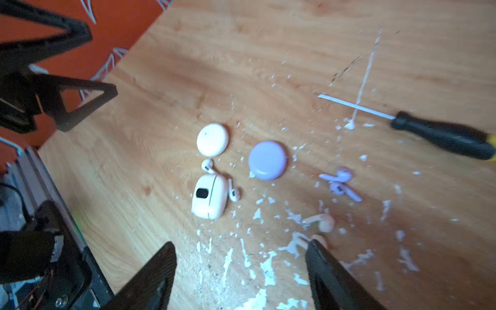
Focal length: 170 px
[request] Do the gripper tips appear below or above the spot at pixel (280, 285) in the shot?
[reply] In the shot, the gripper tips are above the spot at pixel (280, 285).
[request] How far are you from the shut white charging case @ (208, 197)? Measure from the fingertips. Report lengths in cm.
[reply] 13.3 centimeters away.
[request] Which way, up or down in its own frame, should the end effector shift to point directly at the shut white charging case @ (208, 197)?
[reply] Shift down.
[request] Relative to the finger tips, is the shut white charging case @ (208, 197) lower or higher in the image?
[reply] The shut white charging case @ (208, 197) is higher in the image.
